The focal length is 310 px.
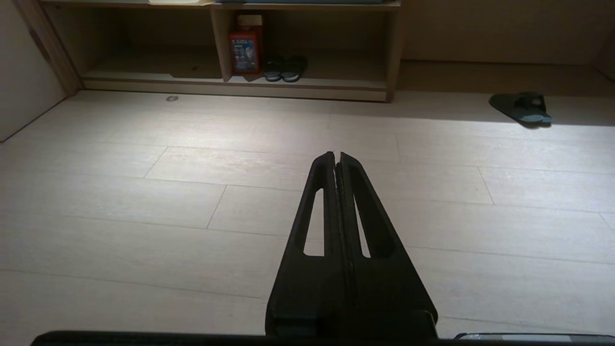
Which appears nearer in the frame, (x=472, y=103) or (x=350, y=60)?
(x=472, y=103)

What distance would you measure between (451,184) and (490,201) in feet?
0.422

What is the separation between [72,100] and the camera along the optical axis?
1580mm

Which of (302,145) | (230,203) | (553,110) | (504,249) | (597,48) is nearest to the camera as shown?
(504,249)

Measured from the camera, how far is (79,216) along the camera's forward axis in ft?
3.313

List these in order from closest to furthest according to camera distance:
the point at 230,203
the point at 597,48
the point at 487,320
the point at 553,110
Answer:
the point at 487,320, the point at 230,203, the point at 553,110, the point at 597,48

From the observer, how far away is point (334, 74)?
5.268 feet

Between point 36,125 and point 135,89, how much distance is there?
0.458 meters

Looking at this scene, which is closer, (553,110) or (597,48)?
(553,110)

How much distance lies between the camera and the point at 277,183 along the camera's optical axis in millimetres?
1111

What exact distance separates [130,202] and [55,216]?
0.234 metres

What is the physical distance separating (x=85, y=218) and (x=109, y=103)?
79.7 centimetres

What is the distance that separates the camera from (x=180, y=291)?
31.77 inches

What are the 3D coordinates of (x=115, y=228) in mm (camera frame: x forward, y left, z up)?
(969, 598, -164)

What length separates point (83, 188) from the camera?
43.52 inches

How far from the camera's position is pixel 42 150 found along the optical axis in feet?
4.202

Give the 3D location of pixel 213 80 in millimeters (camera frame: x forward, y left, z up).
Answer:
(1577, 475, 480)

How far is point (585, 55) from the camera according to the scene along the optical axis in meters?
1.737

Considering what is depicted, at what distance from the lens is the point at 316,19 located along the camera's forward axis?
177.6 centimetres

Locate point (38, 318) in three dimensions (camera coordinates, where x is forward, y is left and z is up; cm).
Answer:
(75.9, 65.8, -34.8)

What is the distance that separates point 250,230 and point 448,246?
58.4 cm

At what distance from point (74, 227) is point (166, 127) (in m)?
0.565

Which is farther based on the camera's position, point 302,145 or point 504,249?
point 302,145
